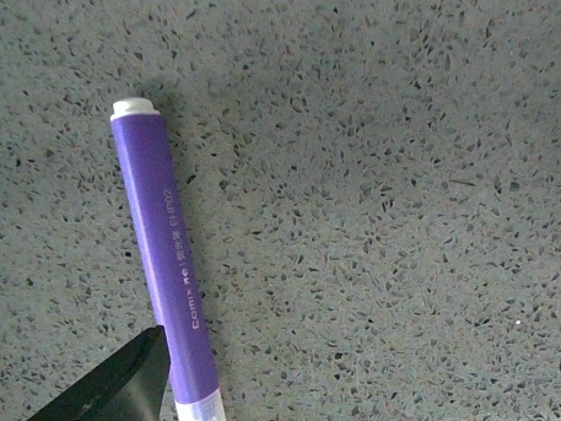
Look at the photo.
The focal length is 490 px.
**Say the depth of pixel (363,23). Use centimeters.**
15.9

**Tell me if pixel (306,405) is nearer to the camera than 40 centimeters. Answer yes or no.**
yes

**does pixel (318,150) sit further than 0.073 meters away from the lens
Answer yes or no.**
yes

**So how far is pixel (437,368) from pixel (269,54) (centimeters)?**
11.9

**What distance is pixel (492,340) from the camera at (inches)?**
6.3

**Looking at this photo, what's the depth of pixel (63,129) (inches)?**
6.7

